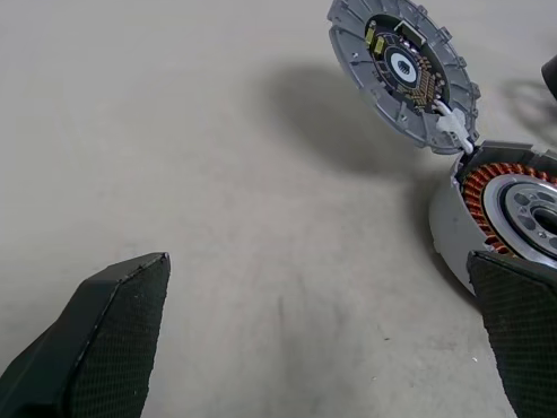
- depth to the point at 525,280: 80 mm
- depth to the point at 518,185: 161 mm
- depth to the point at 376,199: 169 mm
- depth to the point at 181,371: 109 mm
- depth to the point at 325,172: 171 mm
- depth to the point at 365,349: 128 mm
